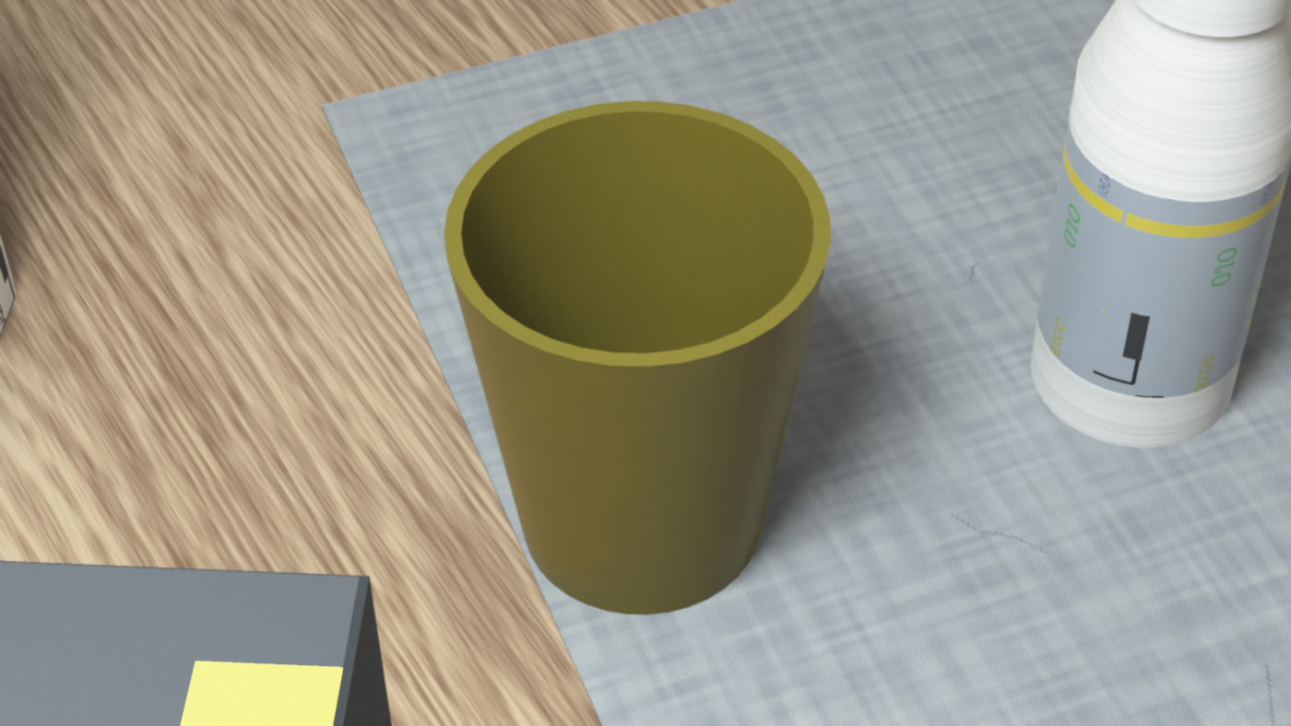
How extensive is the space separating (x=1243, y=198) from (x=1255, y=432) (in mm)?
69

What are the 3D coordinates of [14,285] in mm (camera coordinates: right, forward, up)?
(-137, 516, 17)

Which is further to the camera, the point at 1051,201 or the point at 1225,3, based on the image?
the point at 1051,201

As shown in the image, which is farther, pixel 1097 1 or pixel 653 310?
pixel 1097 1

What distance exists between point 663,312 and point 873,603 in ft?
0.228

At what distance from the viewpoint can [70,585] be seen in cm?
22.2

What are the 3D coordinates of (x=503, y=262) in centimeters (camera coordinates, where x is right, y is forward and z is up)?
(-2.6, 43.8, 1.9)

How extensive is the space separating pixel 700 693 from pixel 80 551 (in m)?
0.127

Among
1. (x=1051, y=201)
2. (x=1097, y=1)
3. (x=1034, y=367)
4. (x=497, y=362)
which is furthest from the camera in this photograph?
(x=1097, y=1)

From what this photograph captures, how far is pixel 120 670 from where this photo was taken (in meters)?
0.215

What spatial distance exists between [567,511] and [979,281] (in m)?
0.130

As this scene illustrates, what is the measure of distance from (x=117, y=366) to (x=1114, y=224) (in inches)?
8.28

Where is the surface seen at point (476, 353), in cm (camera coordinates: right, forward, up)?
(-3.0, 41.9, 0.2)

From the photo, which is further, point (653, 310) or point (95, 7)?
point (95, 7)

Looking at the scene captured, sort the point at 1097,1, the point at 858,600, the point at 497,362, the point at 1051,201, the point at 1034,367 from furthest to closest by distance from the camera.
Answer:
the point at 1097,1 → the point at 1051,201 → the point at 1034,367 → the point at 858,600 → the point at 497,362

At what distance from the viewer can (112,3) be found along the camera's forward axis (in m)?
0.590

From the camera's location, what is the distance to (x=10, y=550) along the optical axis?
469 millimetres

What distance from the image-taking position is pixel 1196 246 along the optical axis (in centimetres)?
44.3

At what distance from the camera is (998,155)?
0.546 m

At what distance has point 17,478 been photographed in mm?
482

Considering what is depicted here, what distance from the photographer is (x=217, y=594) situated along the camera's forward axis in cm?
22.1

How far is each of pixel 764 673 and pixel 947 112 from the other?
0.552ft

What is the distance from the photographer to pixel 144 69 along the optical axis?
0.572 m
